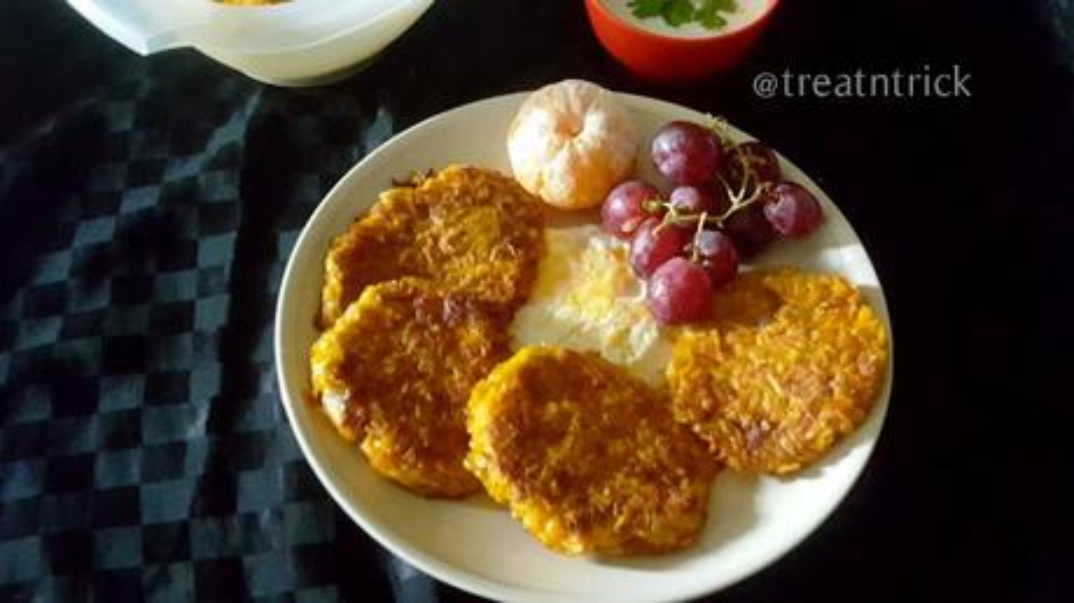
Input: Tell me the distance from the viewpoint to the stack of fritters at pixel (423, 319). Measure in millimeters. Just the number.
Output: 668
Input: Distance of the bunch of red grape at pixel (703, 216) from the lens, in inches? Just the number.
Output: 26.9
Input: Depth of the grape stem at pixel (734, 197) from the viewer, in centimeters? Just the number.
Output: 69.7
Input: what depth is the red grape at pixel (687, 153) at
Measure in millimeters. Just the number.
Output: 698
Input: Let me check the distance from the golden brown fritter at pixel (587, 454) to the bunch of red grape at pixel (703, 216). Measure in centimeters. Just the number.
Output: 11.2
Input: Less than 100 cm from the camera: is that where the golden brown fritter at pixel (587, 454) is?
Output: yes
